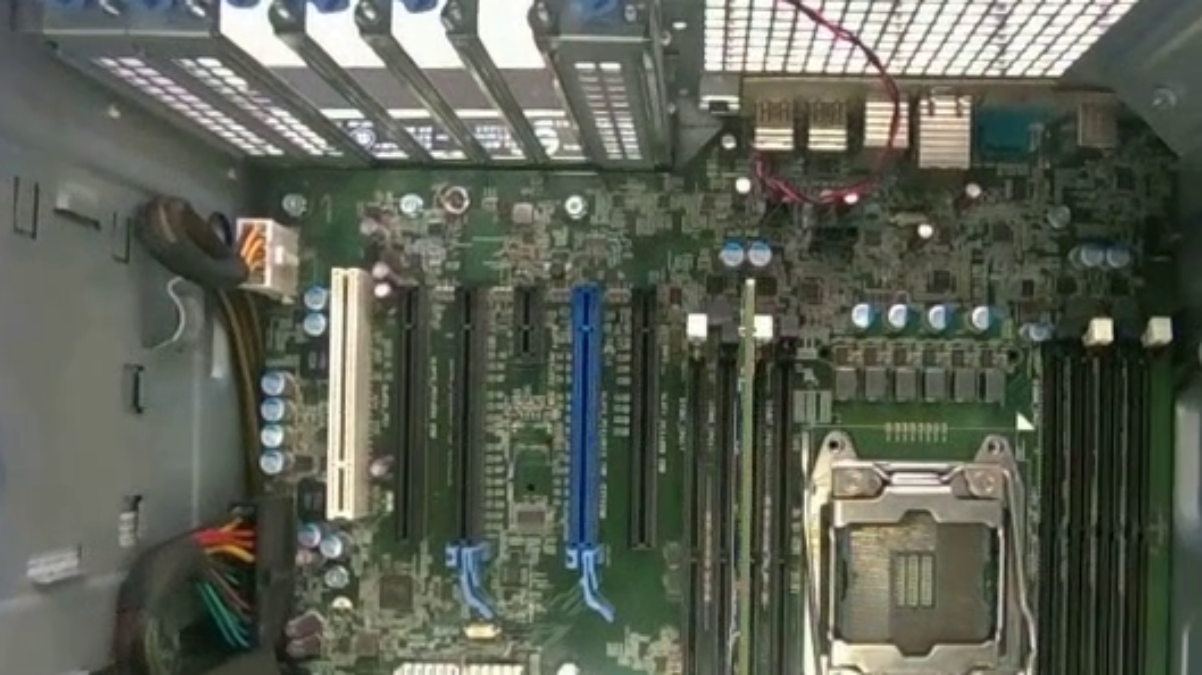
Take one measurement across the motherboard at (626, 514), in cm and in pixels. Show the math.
Physical size ~ 30.5 cm
Edges: (302, 522), (1167, 501)
Size in pixels = sqrt((1167 - 302)**2 + (522 - 501)**2) = 865 px
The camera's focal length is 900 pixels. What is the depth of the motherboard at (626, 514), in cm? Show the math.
Depth = focal length * physical size / size in pixels = 900 * 30.5 / 865 = 31.7 cm
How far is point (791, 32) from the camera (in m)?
0.25
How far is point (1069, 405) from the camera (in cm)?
31.3
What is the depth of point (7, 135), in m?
0.21
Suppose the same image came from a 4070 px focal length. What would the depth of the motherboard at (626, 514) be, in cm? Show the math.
Depth = focal length * physical size / size in pixels = 4070 * 30.5 / 865 = 143.5 cm
